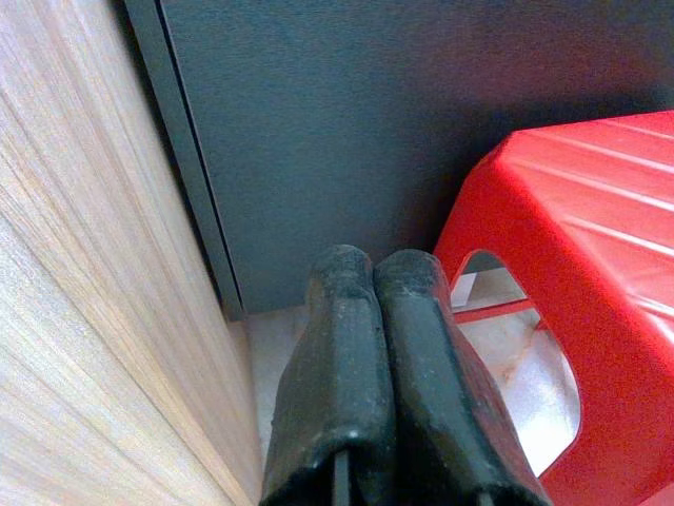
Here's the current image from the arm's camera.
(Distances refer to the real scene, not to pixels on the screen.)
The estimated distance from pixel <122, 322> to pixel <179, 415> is 99 mm.
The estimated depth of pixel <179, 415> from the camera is 275 mm.
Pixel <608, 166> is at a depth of 329 mm.
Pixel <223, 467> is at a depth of 358 mm.
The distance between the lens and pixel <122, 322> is 207 mm.
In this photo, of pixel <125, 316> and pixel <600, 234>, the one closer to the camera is pixel <125, 316>.
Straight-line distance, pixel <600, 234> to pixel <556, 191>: 48 mm.
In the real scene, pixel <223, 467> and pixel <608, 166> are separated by 392 mm, point to point.
